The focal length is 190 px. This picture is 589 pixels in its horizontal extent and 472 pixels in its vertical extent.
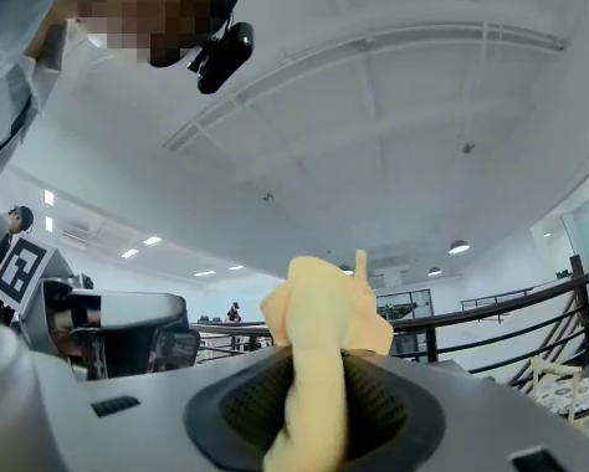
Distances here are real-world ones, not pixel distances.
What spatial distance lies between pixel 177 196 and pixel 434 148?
13.653ft

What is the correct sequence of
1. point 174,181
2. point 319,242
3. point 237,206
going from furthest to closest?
point 319,242
point 237,206
point 174,181

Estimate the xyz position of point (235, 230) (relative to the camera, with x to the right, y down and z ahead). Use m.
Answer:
(-1.138, -0.116, 3.594)

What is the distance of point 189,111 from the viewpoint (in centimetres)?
199.4

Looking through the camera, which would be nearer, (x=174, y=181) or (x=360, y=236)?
(x=174, y=181)

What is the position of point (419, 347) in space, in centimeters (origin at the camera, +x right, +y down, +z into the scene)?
(495.4, 443.5, 575.2)

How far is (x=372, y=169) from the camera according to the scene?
3.104 m

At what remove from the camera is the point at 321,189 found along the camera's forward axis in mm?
3652

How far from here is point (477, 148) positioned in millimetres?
2234

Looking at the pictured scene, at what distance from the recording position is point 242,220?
12.170ft

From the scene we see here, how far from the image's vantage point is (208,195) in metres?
3.105

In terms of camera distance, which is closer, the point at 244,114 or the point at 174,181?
the point at 244,114

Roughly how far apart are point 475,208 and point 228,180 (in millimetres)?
5749

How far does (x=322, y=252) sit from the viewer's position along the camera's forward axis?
5.931m

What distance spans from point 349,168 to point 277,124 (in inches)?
56.02

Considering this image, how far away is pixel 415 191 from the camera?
3.436 meters

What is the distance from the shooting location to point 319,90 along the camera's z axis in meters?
1.991

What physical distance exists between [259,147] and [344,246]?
3.987 meters

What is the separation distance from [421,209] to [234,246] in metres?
4.285

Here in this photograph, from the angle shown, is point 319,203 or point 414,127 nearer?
point 414,127

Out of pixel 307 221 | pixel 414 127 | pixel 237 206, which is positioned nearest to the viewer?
pixel 414 127

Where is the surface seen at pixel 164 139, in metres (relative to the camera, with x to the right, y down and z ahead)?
(-1.842, -1.372, 2.293)

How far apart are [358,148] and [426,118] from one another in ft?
3.686
